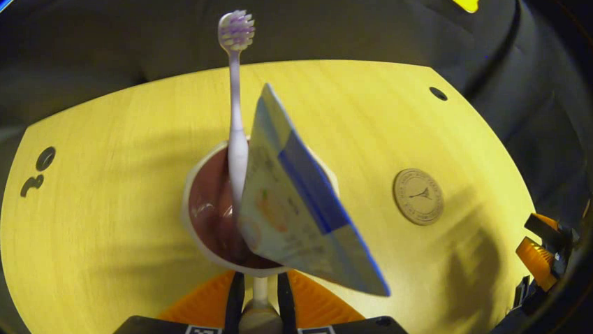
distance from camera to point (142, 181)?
About 8.5 in.

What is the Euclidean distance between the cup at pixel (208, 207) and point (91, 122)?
About 13.3 in.

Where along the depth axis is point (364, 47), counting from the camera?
About 15.4 in.

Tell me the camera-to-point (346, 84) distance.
About 15.1 in.

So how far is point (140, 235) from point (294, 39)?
About 15.5 in.

